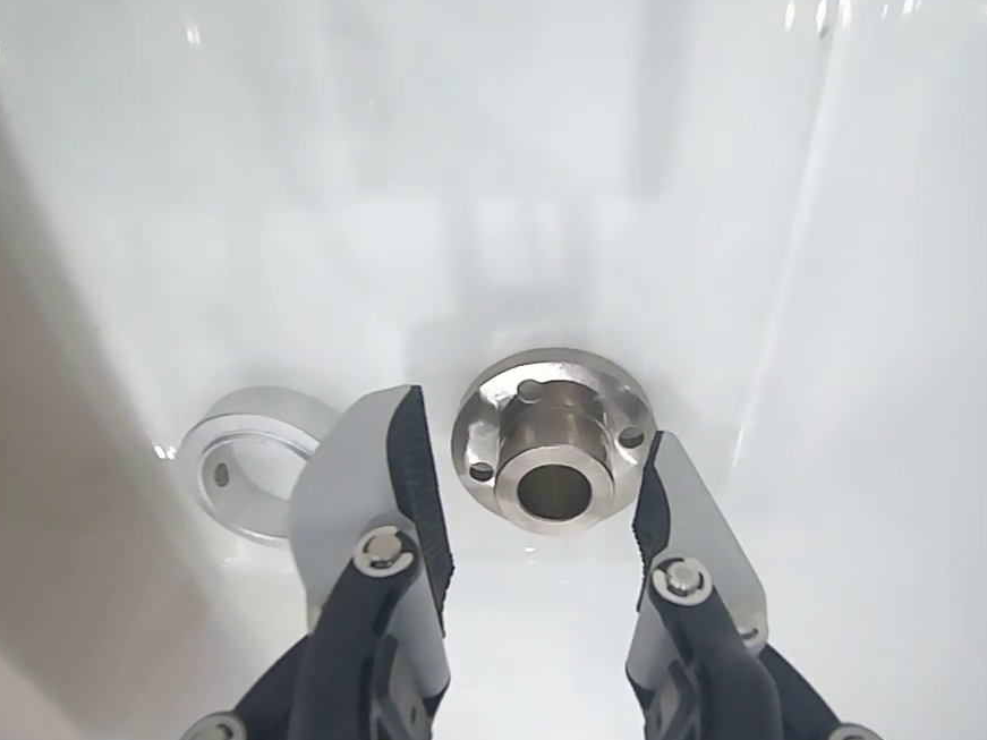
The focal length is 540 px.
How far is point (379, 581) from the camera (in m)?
0.08
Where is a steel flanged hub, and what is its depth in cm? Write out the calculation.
Pixel: (553, 460)
Edges: (524, 529), (578, 352)
Apparent size = √((578 - 524)² + (529 - 352)²) = 185 px
Actual size ≈ 4.6 cm
Distance = focal length × actual size / apparent size = 540 × 4.6 / 185 = 13.4 cm
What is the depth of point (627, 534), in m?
0.17
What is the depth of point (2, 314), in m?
0.11
